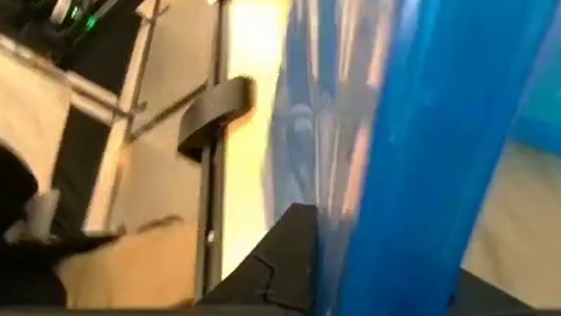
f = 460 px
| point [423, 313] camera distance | 6 centimetres. |
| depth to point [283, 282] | 7 centimetres. |
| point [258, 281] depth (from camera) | 7 centimetres. |
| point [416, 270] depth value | 5 centimetres. |
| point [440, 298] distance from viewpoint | 5 centimetres. |
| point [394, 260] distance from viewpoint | 5 centimetres. |
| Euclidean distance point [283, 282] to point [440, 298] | 2 centimetres. |
